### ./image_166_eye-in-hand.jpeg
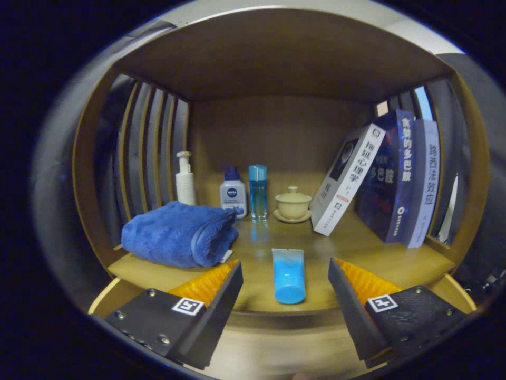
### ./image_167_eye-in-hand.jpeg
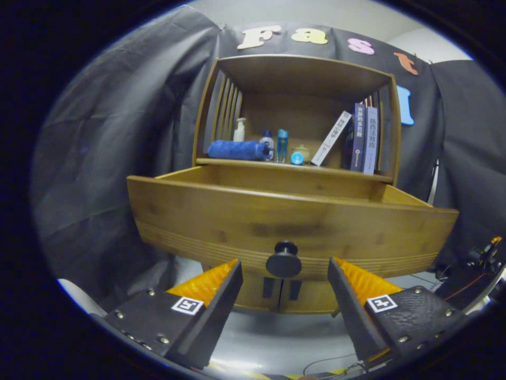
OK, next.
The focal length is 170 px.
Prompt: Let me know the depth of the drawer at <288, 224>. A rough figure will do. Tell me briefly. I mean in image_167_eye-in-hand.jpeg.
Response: About 6 in.

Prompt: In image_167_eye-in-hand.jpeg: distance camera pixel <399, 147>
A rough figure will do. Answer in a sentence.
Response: The depth is 12 in.

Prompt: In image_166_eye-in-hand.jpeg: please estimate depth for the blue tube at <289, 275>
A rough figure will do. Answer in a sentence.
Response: I'd say 6 in.

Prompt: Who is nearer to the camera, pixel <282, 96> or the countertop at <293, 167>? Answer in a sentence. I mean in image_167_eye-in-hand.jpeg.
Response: The countertop at <293, 167> is closest.

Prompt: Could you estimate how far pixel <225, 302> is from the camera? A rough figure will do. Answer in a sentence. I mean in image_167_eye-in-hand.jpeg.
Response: Its depth is about 4 in.

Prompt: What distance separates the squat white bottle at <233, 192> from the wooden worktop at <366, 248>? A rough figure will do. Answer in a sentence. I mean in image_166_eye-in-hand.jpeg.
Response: They're about 12 in apart.

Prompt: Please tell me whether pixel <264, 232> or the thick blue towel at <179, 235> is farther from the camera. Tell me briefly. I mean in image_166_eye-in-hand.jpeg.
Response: Pixel <264, 232>, I'd say.

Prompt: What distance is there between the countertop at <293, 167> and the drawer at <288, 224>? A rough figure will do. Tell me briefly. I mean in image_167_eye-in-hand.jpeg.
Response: Estimated: 11 in.

